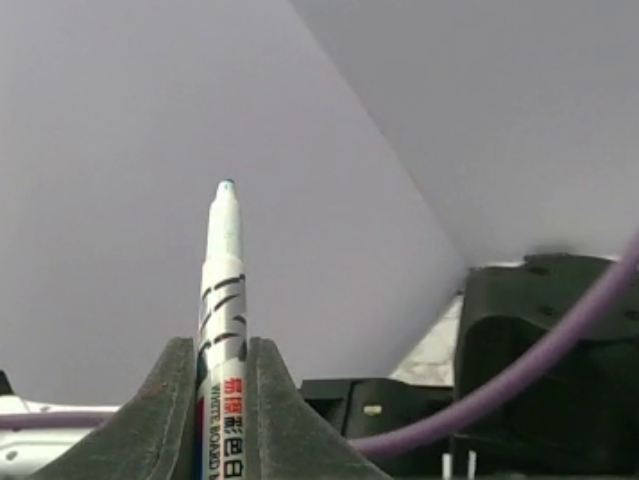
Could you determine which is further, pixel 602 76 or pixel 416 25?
pixel 416 25

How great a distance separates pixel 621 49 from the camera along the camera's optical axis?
28.90 inches

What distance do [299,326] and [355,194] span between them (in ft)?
0.693

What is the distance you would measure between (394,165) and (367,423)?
807mm

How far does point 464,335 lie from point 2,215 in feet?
2.157

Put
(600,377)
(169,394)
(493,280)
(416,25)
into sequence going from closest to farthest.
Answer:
(169,394) → (600,377) → (493,280) → (416,25)

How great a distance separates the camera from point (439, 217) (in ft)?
3.646

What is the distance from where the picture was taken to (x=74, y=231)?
2.640 feet

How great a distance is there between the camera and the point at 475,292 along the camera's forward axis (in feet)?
0.846

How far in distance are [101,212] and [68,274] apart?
0.084 m

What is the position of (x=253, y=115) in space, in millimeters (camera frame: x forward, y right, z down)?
(947, -90, -167)

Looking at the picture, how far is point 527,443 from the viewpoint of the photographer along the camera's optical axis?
0.833ft

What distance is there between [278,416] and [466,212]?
0.991 m

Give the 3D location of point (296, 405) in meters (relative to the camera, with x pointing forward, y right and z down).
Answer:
(0.104, -0.004, 0.025)

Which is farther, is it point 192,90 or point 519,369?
point 192,90

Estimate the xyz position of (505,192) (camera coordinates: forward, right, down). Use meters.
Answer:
(0.980, 0.250, -0.064)

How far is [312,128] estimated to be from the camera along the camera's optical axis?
3.274 feet

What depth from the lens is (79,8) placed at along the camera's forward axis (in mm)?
825

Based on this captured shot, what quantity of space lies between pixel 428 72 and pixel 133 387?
54.5 cm

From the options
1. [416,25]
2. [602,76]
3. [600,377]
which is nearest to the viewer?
[600,377]

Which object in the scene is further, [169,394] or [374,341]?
[374,341]

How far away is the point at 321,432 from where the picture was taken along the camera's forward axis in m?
0.094

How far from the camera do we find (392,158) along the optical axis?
107.4 centimetres
